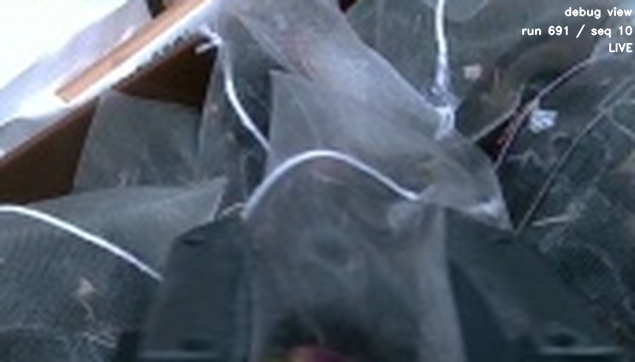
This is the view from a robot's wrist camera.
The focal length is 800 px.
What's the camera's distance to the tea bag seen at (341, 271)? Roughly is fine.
0.09 m
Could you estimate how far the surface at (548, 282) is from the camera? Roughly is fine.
0.09 m
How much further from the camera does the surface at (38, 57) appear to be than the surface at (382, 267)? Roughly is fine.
0.03 m
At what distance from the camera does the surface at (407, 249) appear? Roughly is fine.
0.09 m
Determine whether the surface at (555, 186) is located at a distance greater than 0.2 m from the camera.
no
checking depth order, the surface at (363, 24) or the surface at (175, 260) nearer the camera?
the surface at (175, 260)
